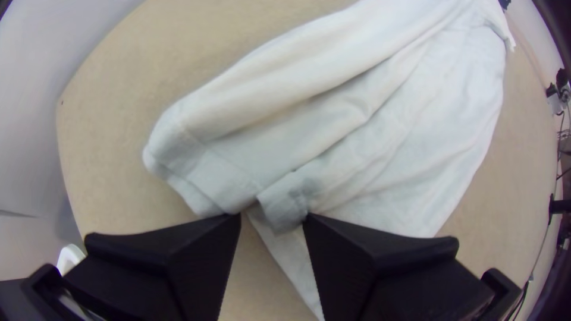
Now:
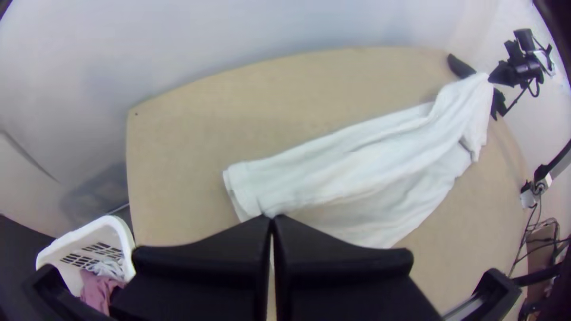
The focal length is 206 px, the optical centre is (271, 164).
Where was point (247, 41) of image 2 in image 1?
out of view
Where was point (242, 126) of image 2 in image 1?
[179, 45]
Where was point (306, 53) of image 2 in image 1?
out of view
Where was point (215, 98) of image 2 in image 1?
[139, 31]
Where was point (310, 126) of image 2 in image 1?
[290, 9]
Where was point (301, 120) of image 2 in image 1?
[271, 6]
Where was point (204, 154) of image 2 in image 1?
[131, 110]
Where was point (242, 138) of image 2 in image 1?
[180, 60]
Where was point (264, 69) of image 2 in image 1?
out of view
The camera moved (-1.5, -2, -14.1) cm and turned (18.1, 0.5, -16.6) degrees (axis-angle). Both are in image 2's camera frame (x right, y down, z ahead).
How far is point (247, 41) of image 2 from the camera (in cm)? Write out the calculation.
Same point in image 1: out of view, so can't triangulate
Depth ≈ 38.6 cm
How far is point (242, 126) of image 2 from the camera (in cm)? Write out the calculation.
Same point in image 1: (179, 45)
Lens distortion: too large to triangulate
Depth ≈ 33.3 cm
